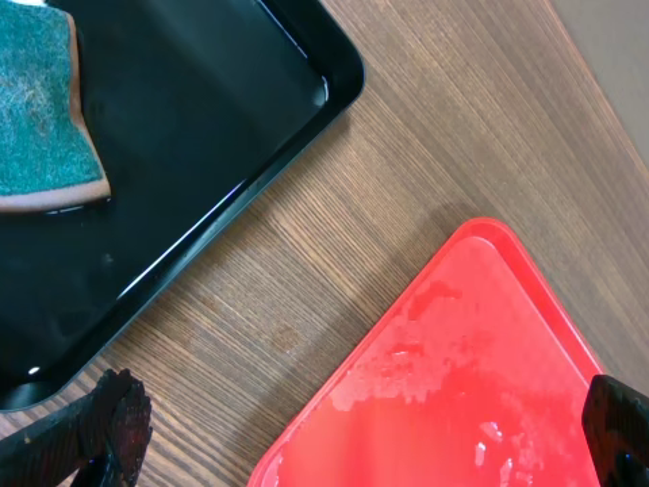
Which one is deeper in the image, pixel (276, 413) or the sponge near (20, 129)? Pixel (276, 413) is farther.
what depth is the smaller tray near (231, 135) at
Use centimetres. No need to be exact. 28 centimetres.
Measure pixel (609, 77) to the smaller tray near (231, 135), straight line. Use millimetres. It's about 413 millimetres.
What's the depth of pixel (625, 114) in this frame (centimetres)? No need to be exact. Estimated at 46 centimetres.
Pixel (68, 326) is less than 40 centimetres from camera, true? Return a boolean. True
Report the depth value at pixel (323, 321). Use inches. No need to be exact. It's roughly 12 inches from the lens.
